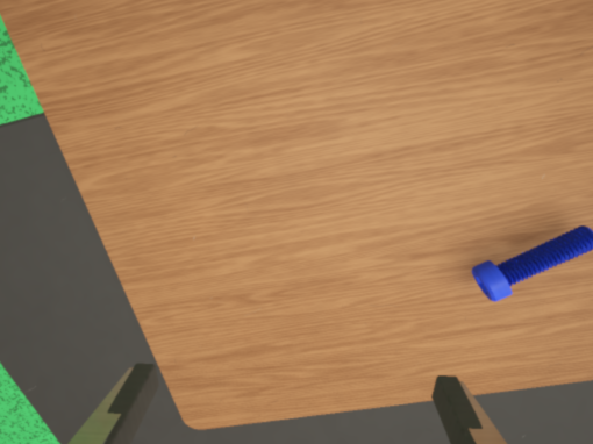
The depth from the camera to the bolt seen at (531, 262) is two hundred four millimetres.
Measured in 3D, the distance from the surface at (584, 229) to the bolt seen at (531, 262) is thirty-five millimetres.
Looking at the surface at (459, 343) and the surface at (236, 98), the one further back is the surface at (459, 343).
